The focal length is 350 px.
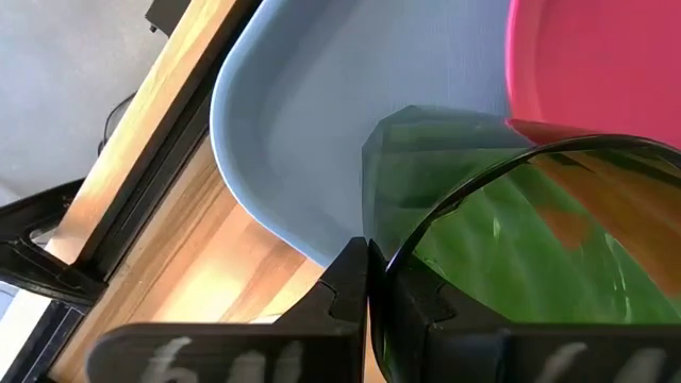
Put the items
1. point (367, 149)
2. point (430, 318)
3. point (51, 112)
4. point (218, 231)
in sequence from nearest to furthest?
1. point (430, 318)
2. point (367, 149)
3. point (218, 231)
4. point (51, 112)

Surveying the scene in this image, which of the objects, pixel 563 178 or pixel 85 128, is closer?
pixel 563 178

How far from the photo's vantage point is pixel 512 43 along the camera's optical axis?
0.500ft

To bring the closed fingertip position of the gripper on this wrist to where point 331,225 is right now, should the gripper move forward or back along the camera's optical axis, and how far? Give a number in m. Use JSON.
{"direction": "forward", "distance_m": 0.098}

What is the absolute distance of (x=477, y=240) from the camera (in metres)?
0.127

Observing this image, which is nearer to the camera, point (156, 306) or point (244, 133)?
point (244, 133)

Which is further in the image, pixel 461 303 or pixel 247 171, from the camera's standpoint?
pixel 247 171

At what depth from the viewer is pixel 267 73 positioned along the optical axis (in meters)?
0.180

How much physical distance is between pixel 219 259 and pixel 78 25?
1129mm

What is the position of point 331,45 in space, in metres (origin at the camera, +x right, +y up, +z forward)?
(-0.006, 0.079, 0.182)

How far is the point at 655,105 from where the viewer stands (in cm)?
18.2

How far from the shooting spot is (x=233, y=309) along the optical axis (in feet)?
0.770

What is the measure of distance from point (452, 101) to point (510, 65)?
3.9 cm

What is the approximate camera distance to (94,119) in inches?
41.24

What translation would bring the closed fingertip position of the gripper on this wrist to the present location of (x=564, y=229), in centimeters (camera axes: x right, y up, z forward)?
(6.8, 0.7, 1.0)

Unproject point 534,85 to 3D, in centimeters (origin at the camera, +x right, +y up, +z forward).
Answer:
(9.7, 5.5, 17.2)

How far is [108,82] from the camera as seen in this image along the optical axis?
3.324 feet

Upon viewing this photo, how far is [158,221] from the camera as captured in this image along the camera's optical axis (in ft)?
0.709

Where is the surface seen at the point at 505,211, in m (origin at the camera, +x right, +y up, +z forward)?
(0.060, -0.006, 0.126)

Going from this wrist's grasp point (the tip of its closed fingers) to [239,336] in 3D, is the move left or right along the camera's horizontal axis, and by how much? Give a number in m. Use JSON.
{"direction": "left", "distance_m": 0.021}

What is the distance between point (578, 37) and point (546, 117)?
42 millimetres

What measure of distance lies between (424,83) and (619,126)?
0.357 ft

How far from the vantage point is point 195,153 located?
202mm

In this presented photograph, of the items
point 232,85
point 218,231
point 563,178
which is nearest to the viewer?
point 563,178

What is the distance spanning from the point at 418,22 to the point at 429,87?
0.110ft

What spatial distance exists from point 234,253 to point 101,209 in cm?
8.1

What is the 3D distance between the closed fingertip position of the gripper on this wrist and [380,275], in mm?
21
